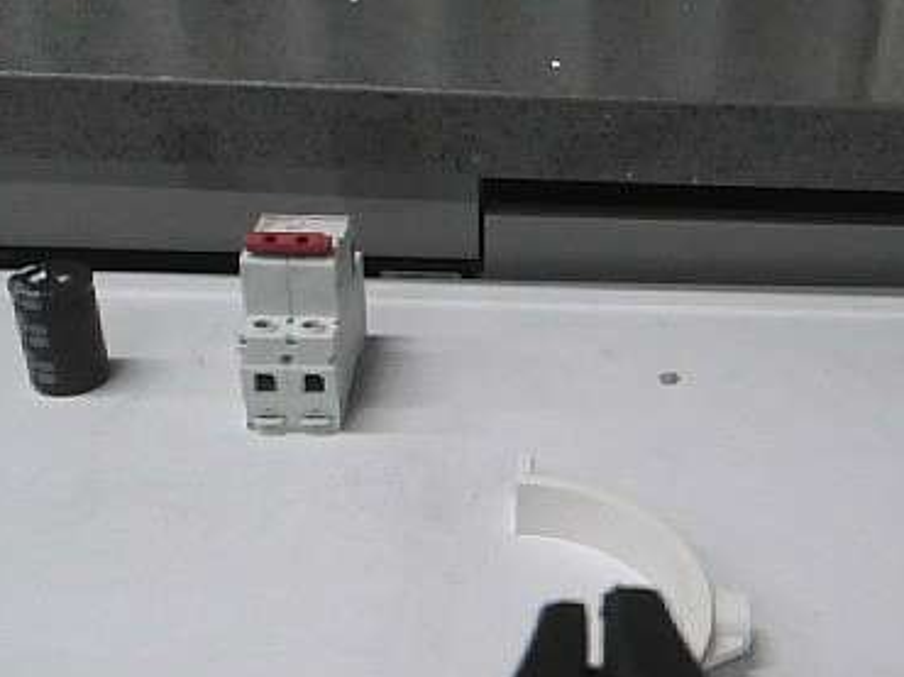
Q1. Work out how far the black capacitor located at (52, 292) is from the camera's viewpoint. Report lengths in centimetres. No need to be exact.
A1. 45 cm

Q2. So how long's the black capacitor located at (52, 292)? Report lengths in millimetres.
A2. 52 mm

